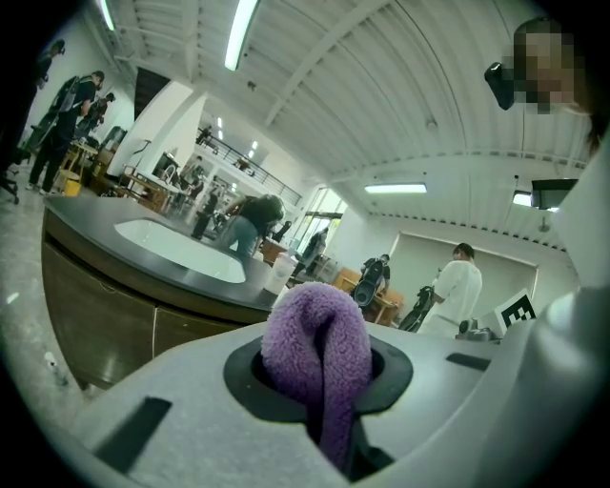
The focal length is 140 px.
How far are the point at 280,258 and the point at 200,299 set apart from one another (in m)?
0.255

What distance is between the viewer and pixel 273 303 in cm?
38.3

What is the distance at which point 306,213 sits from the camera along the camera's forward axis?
18.939 feet

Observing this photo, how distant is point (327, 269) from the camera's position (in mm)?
4615

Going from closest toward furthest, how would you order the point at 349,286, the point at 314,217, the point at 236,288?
the point at 236,288 < the point at 349,286 < the point at 314,217

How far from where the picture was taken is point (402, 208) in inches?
129.45

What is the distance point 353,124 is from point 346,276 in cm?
369.5

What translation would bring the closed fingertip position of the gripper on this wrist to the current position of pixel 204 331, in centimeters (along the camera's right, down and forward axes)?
(-27.2, 16.5, 16.9)

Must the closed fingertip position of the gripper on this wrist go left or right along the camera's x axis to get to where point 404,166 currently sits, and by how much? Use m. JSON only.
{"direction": "right", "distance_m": 1.556}

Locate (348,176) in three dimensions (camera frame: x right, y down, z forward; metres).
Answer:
(0.817, -1.452, 2.902)

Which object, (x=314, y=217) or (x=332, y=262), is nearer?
(x=332, y=262)

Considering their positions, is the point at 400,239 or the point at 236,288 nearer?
the point at 236,288

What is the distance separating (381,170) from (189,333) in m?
3.099

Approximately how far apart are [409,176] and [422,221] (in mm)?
1668

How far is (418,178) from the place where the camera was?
2.102 metres

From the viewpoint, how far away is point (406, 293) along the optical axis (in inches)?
121.25

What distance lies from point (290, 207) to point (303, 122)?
3.641m

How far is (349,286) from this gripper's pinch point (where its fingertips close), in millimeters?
3559

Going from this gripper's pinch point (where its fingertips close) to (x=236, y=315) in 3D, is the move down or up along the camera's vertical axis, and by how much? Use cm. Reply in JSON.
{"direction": "down", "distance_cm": 12.1}

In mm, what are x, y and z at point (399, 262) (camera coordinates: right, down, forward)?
(2401, 506, 3510)

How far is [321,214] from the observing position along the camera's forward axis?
217.92 inches

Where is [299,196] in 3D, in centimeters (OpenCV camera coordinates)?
(-44.8, -197.2, 585.6)

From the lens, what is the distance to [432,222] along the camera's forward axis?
9.928ft

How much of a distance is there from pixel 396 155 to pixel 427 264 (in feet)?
8.617

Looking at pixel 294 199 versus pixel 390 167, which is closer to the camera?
pixel 390 167

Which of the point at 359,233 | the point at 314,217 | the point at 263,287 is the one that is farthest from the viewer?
the point at 314,217

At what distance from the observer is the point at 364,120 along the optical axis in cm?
163.8
